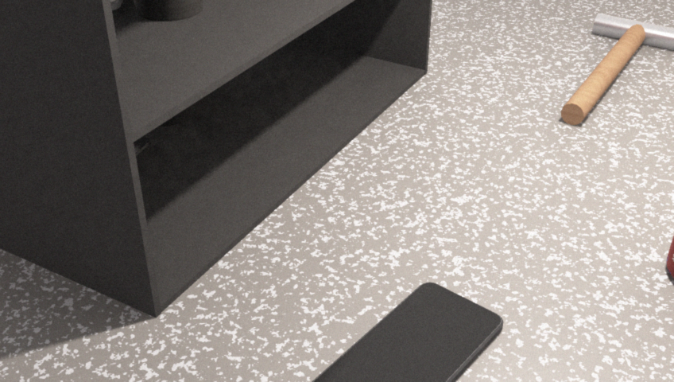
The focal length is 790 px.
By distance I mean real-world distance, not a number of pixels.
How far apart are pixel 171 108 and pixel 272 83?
1.244ft

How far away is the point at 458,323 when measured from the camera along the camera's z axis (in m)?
0.58

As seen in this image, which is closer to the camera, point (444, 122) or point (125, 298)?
point (125, 298)

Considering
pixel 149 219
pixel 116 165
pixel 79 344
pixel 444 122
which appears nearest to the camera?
pixel 116 165

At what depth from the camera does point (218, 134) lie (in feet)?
2.67

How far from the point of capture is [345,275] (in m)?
0.64

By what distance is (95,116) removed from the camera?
0.51 meters

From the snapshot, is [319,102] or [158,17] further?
[319,102]

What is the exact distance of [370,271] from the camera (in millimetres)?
641

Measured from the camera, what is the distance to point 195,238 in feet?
2.19

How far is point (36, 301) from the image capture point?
0.61m

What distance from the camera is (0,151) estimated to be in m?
0.59

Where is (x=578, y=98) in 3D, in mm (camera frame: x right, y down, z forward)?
(257, -99, 841)

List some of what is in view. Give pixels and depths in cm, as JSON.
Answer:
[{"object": "hammer", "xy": [613, 60], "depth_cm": 92.3}]

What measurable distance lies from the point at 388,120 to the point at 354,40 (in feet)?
0.55

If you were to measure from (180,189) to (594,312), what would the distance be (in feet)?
1.23

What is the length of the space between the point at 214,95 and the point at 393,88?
8.02 inches

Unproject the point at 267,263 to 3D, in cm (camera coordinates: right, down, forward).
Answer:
(-5.7, 6.0, 64.9)
